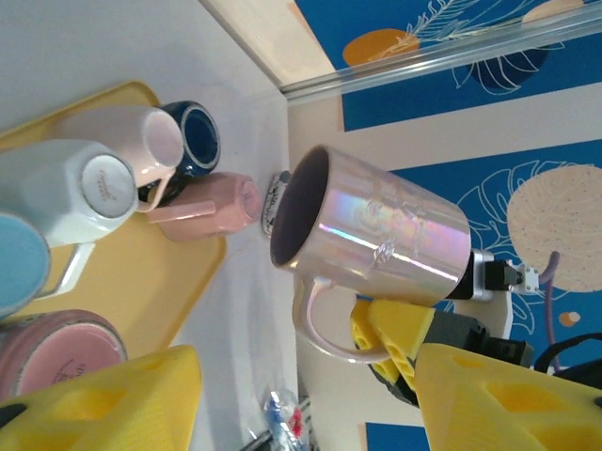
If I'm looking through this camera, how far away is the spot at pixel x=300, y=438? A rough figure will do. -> 64 cm
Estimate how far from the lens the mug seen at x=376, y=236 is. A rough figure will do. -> 22 cm
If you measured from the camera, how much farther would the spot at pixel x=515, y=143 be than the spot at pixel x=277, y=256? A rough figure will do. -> 49 cm
